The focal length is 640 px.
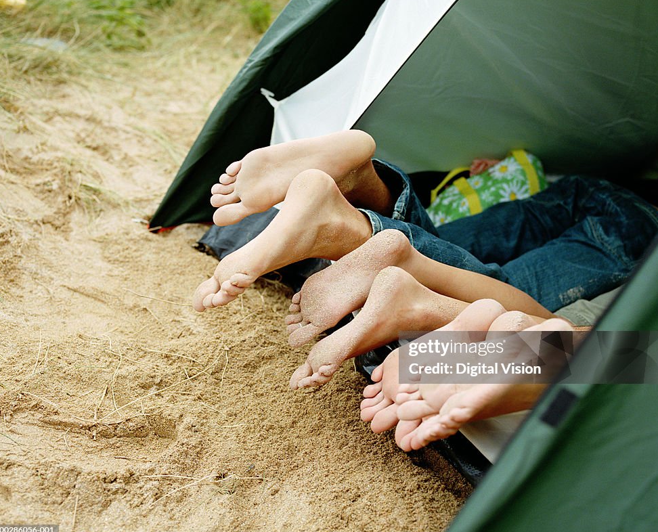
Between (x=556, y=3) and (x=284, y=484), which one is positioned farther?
(x=556, y=3)

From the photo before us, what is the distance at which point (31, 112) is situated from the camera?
222cm

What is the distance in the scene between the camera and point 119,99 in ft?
8.48

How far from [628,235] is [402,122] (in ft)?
2.26

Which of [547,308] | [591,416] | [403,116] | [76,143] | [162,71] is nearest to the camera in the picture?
[591,416]

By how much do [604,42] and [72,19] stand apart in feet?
7.63

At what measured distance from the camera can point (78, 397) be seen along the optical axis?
48.1 inches

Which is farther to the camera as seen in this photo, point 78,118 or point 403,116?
point 78,118

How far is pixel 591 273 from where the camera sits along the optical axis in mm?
1553

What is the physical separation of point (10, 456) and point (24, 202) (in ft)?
2.99

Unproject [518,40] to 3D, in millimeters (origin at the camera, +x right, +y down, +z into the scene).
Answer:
(512, -609, 1714)

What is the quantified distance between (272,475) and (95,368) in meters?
0.43

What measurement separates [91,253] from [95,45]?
5.16 ft

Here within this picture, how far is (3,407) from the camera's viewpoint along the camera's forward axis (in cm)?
115

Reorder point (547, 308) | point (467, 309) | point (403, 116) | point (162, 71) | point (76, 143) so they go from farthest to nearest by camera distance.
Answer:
point (162, 71) > point (76, 143) > point (403, 116) > point (547, 308) > point (467, 309)

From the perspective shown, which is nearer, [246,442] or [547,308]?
[246,442]

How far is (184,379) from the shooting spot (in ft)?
4.35

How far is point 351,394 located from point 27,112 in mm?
1585

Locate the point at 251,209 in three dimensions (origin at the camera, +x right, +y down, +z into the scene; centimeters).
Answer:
(-15, -11, 124)

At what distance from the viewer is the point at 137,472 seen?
3.61 ft

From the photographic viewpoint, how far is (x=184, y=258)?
1.77 m

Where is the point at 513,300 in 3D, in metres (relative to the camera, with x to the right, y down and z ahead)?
(0.37, 0.07, 1.29)

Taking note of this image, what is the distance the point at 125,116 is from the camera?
247 cm
